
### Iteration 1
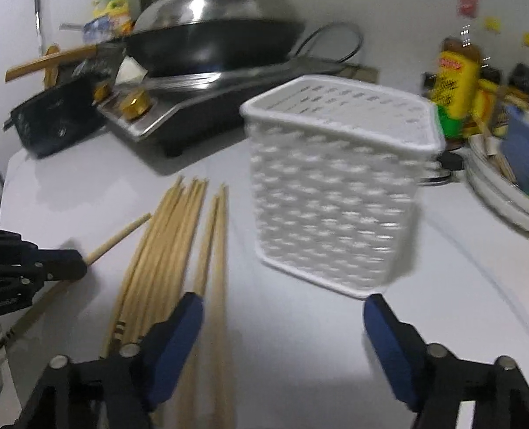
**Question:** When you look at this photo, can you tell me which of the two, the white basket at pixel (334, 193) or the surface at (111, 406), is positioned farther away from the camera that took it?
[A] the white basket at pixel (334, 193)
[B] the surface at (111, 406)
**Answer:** A

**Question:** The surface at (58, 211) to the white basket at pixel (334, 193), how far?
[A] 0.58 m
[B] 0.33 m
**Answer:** B

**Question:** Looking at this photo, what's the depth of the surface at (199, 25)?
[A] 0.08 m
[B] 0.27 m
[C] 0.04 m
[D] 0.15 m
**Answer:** B


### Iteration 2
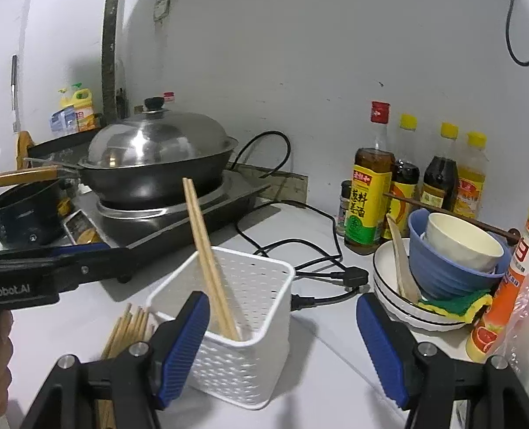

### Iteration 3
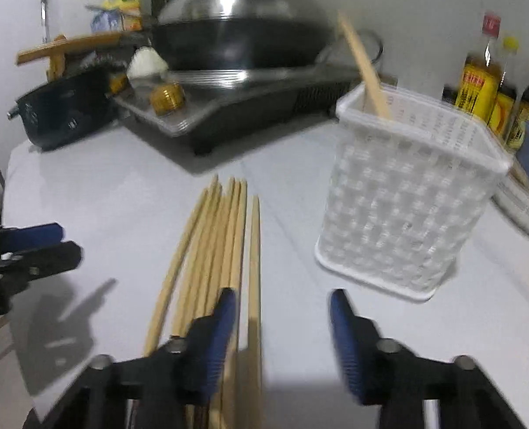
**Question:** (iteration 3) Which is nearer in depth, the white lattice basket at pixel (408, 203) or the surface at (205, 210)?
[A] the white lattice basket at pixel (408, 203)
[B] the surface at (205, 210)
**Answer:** A

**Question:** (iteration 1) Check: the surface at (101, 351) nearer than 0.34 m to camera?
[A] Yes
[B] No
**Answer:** A


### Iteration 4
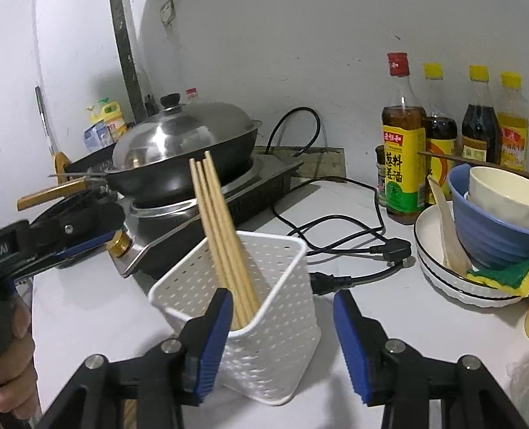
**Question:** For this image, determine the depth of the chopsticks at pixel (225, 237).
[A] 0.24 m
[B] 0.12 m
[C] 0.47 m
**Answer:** A


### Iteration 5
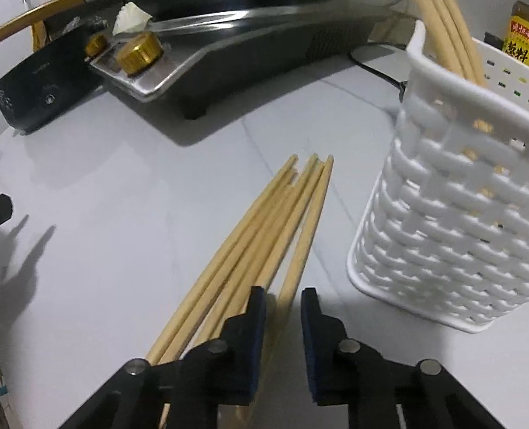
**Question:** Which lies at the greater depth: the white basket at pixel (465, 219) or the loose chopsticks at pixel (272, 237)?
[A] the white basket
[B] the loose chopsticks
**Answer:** B

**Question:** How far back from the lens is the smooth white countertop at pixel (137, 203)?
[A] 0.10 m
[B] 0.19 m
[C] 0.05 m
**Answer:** B


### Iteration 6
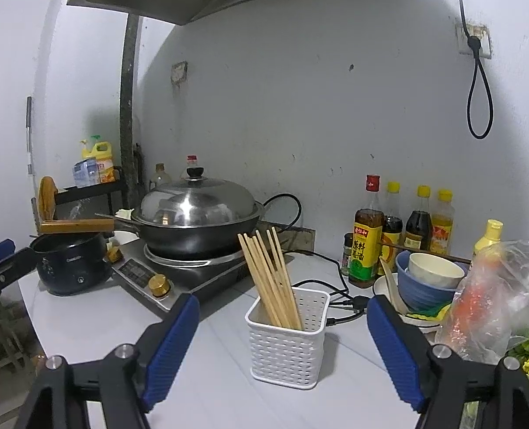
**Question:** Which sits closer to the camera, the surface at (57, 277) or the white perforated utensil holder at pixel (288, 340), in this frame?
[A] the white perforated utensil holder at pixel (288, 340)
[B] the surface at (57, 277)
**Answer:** A

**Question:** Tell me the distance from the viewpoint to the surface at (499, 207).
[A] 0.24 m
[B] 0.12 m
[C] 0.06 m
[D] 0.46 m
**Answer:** D

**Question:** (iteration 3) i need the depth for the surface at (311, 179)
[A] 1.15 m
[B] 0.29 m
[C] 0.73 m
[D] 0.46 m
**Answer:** B

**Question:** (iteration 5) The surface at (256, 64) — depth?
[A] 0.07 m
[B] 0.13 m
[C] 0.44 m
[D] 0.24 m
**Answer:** D

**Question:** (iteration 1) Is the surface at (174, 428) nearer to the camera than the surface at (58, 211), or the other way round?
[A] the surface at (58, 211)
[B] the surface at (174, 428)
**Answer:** B

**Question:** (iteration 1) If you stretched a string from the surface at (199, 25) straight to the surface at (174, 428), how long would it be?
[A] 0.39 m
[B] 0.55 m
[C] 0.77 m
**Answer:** A

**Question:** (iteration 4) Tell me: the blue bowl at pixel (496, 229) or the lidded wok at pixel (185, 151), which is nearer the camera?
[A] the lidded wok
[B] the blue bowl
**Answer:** B

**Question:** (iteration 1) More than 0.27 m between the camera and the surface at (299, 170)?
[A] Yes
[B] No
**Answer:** B

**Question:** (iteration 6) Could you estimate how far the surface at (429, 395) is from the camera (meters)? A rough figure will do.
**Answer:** 0.05 m

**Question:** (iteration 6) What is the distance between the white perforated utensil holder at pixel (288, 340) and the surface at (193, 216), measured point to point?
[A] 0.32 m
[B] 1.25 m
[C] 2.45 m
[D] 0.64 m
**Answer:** A

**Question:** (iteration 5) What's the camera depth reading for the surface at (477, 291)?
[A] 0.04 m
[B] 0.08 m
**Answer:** B

